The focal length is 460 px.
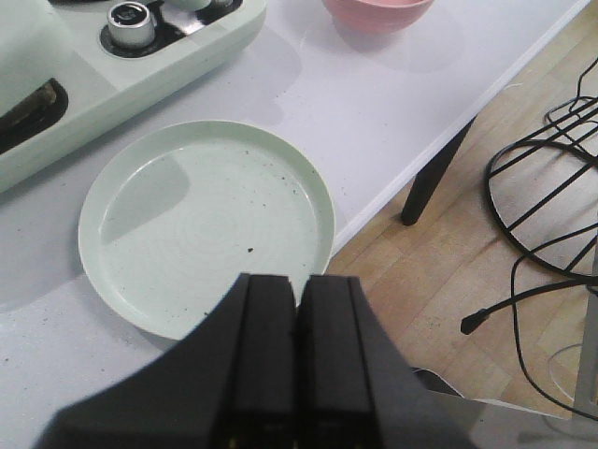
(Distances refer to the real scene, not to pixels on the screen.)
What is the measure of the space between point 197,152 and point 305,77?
14.1 centimetres

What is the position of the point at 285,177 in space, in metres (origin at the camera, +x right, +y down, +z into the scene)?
(-0.012, -0.022, 0.381)

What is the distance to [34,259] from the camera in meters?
0.326

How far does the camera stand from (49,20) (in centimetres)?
27.6

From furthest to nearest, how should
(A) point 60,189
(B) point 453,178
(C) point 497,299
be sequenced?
1. (B) point 453,178
2. (C) point 497,299
3. (A) point 60,189

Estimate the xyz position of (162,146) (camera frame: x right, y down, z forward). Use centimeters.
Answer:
(-11.3, -4.7, 37.6)

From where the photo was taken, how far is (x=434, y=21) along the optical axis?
20.58 inches

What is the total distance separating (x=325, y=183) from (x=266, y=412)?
297mm

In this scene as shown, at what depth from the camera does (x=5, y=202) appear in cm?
34.6

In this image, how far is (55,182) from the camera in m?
0.360

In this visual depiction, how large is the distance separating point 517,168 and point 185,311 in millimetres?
1368

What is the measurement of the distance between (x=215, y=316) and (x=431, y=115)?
0.397m

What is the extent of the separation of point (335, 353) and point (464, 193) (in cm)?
136.6

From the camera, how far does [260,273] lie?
336 millimetres

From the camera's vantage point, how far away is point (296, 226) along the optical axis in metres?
0.358

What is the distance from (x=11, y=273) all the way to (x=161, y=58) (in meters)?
0.191

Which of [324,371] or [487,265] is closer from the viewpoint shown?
[324,371]

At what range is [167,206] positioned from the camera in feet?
1.165

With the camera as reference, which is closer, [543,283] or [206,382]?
[206,382]

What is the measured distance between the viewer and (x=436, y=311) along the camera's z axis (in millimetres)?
1161

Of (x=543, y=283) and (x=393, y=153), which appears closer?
(x=393, y=153)

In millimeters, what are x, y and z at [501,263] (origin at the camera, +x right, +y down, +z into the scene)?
(549, 163, 1257)

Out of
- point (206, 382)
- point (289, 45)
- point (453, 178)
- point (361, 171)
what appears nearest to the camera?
point (206, 382)
